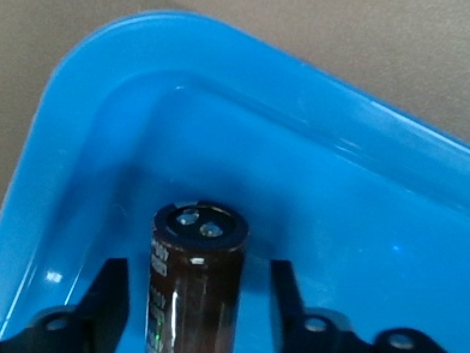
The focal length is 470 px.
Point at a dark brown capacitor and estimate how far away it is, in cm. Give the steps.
Location: (200, 238)
Endpoints: (149, 301), (237, 309)
Size in pixels = √((237 - 149)² + (309 - 301)²) = 88 px
Physical size ≈ 2.7 cm
Depth = focal length × physical size / size in pixels = 470 × 2.7 / 88 = 14.4 cm
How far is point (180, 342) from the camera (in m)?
0.14
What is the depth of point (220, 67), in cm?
11.2
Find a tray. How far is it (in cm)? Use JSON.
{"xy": [403, 227], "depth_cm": 15.4}
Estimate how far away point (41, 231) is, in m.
0.13
